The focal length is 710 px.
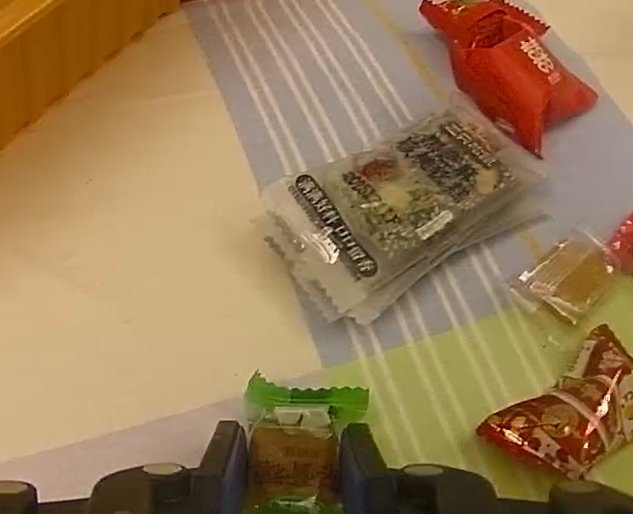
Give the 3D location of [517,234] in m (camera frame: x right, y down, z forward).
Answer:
(0.064, -0.007, 0.221)

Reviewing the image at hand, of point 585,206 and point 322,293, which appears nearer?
point 322,293

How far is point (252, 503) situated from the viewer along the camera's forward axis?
14.3 centimetres

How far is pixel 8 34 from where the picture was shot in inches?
6.59

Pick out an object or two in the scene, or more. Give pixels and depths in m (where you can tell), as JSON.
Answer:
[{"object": "clear-wrapped brown cube", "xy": [567, 277]}, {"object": "big red packet", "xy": [510, 68], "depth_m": 0.224}, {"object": "brown-red twisted candy", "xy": [578, 411], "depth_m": 0.169}, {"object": "checked cloth", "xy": [9, 272], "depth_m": 0.201}, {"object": "green-wrapped candy", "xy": [298, 471], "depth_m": 0.141}]

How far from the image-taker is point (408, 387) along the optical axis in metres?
0.188

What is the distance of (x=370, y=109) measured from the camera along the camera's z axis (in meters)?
0.249

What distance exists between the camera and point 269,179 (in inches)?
8.95

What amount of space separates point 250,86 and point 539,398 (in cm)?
14.9

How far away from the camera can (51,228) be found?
0.211 m

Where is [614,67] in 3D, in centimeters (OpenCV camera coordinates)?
(12.6, -8.0, 27.5)

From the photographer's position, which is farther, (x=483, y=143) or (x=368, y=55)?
(x=368, y=55)

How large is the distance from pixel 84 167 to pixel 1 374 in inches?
3.03

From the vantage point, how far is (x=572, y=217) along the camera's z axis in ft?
0.741

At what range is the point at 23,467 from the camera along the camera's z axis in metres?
0.167

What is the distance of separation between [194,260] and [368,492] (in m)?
0.119

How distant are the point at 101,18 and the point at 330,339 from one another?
0.428ft

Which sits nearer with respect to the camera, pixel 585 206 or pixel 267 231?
pixel 267 231
